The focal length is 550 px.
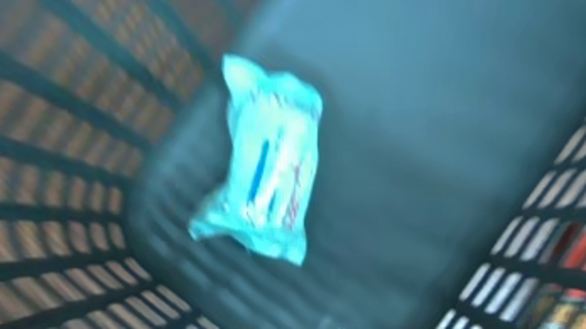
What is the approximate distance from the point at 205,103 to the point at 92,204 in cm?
10.9

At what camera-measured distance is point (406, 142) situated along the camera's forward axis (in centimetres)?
37.9

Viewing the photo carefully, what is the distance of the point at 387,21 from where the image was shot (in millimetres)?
397

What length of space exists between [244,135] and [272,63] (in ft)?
0.259

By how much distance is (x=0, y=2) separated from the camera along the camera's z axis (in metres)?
0.208

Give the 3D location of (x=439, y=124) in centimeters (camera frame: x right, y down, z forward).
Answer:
(10.0, -2.7, 38.0)

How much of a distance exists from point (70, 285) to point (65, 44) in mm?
120

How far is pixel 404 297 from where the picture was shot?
364mm

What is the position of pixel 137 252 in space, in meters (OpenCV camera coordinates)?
(-0.107, 0.061, 0.373)

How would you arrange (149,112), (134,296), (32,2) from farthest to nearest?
1. (149,112)
2. (134,296)
3. (32,2)

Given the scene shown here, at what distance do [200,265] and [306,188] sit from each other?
0.096 metres

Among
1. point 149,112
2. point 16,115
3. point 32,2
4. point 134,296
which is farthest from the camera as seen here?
point 149,112

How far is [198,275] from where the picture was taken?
378 mm

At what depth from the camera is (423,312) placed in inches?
14.22

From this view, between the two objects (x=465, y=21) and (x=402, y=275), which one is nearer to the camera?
(x=402, y=275)

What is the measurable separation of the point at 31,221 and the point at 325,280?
187 millimetres

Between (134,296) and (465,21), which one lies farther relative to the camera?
(465,21)

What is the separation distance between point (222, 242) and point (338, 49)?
159mm

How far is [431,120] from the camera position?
381mm

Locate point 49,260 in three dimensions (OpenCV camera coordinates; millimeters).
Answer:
(-128, 51, 283)

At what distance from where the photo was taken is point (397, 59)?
0.391m

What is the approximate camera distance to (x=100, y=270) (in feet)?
1.026

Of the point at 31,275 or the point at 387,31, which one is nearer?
the point at 31,275
